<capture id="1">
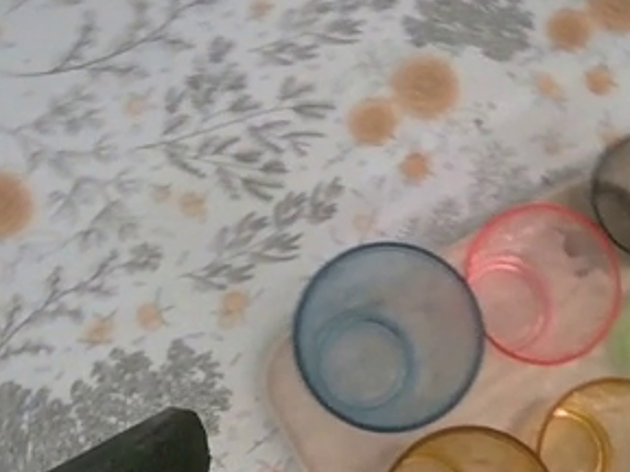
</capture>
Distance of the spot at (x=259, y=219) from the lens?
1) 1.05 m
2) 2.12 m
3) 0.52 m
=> 3
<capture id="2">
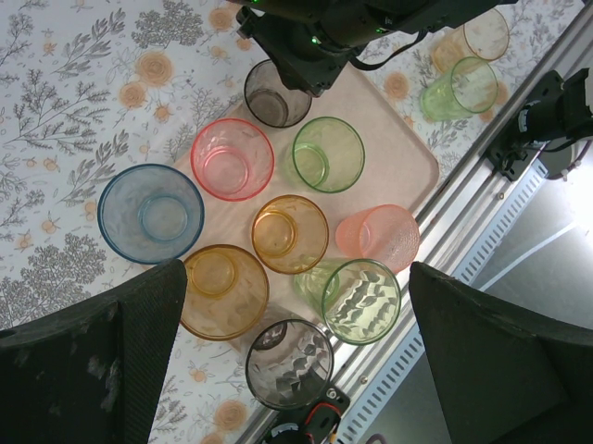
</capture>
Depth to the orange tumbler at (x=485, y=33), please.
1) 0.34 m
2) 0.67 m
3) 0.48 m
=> 3
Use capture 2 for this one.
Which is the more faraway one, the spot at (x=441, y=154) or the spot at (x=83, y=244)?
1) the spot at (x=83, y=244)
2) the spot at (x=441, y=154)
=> 2
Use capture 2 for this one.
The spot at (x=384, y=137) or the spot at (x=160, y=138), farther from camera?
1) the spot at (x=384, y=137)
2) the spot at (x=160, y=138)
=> 1
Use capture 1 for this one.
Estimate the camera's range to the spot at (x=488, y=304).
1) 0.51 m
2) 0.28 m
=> 1
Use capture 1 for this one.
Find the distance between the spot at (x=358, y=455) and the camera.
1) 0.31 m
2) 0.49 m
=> 2
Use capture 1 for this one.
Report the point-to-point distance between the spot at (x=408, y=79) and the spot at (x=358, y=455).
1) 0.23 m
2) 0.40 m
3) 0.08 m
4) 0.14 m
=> 1
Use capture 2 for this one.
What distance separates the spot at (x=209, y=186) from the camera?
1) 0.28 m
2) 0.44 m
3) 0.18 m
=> 2
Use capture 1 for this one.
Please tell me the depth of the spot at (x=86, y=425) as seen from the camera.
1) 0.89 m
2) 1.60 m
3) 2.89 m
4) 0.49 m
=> 4
